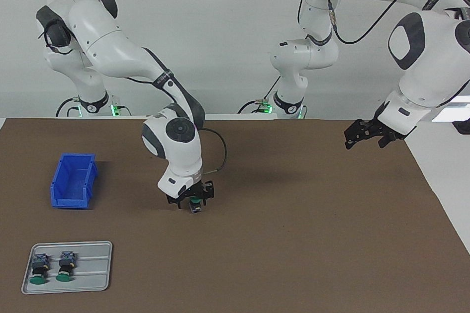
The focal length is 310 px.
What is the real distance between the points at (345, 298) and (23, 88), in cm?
194.1
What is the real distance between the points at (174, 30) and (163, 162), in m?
0.853
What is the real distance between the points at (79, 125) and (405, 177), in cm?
122.8
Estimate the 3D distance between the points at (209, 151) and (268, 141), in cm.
23.7
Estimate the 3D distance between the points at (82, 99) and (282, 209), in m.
0.905
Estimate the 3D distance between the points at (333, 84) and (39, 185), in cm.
175.7
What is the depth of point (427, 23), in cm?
55.8
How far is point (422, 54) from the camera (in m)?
0.562
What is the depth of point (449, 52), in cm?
51.2
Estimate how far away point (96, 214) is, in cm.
98.1
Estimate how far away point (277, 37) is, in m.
1.628
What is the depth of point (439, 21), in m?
0.540
